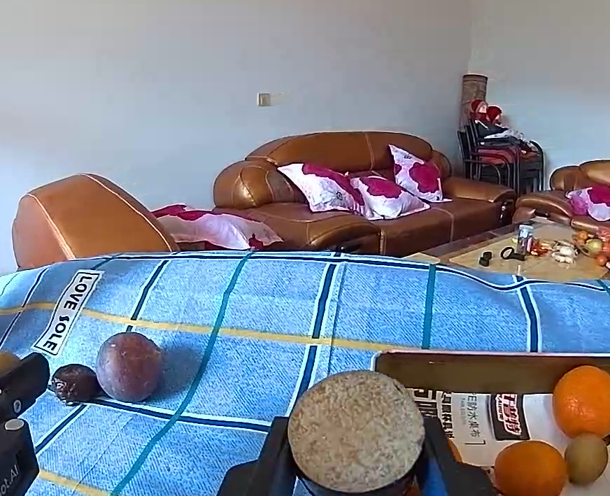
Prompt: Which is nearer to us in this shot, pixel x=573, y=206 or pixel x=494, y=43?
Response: Pixel x=573, y=206

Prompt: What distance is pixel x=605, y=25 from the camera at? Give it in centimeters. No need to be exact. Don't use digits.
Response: Two hundred ninety-six centimetres

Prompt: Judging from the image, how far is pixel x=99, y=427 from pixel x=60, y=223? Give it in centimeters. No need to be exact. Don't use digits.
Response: Ninety-six centimetres

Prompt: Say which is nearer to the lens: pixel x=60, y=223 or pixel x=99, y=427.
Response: Pixel x=99, y=427

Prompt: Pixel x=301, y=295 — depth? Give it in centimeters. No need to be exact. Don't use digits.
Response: Thirty-three centimetres

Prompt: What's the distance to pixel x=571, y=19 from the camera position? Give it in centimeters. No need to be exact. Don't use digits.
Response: Three hundred twenty-one centimetres

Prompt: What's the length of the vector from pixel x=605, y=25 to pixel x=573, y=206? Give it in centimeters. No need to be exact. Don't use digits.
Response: Two hundred three centimetres

